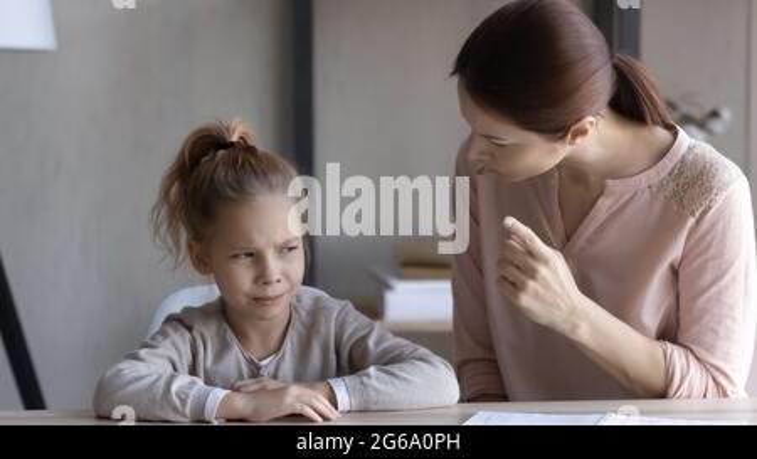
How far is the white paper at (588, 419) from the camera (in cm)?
313.8
